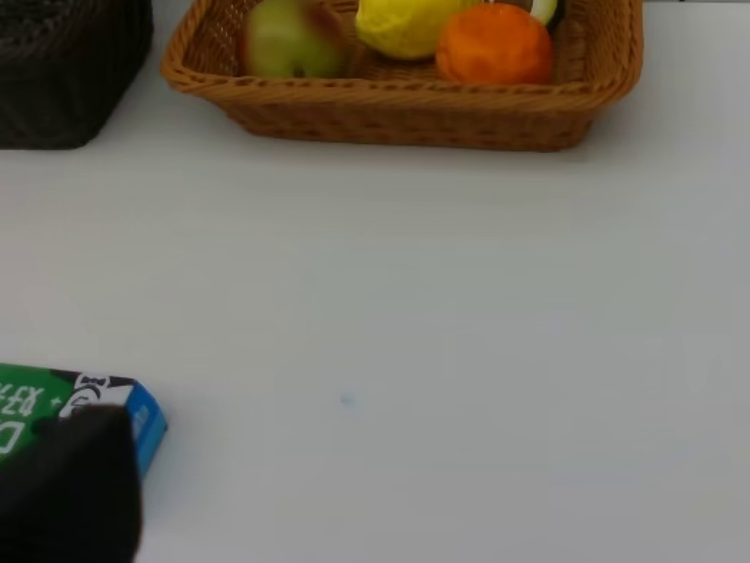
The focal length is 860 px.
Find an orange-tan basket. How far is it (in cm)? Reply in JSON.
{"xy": [406, 115], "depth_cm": 52.6}
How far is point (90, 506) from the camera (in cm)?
10.2
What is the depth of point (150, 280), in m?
0.498
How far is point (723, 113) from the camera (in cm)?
57.1
